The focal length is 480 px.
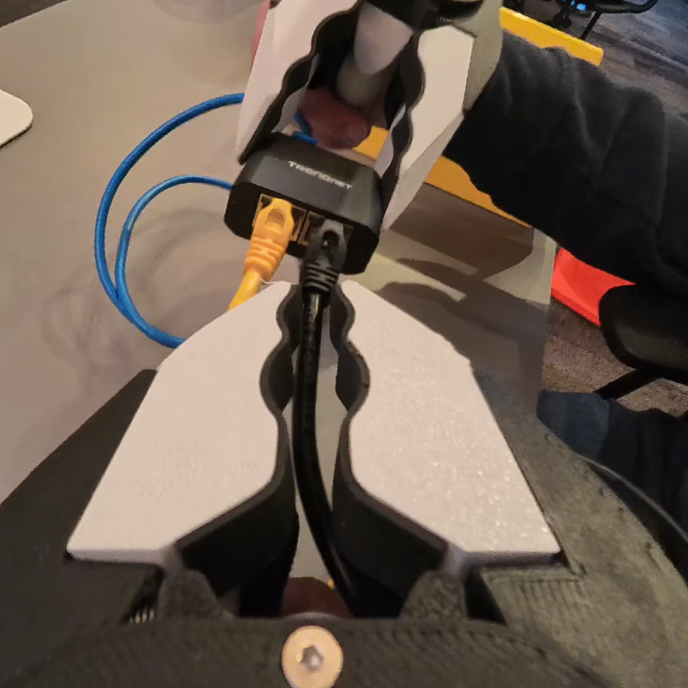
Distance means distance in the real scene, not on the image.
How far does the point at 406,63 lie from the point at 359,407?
18.3cm

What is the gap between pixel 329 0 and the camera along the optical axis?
0.191 meters

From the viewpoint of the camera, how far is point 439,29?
208 millimetres

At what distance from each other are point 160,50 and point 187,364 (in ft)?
1.704

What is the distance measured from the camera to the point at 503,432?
0.082 metres

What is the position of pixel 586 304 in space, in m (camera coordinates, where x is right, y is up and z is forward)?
(0.725, 0.125, 1.499)

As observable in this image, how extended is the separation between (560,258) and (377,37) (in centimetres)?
147.2

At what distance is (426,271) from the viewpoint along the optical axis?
0.411 meters

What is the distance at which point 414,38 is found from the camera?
0.203 meters

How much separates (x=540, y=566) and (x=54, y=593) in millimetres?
60

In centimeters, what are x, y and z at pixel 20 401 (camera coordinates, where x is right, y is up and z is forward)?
(-18.1, -3.1, 26.0)

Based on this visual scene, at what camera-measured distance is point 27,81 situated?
1.308 ft

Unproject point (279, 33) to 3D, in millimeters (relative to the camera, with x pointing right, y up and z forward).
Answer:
(-25, 121, 181)

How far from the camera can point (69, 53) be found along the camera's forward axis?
1.430ft

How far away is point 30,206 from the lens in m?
0.330

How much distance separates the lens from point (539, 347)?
39.9 cm

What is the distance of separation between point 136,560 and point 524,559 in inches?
1.97

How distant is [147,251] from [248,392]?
292 mm
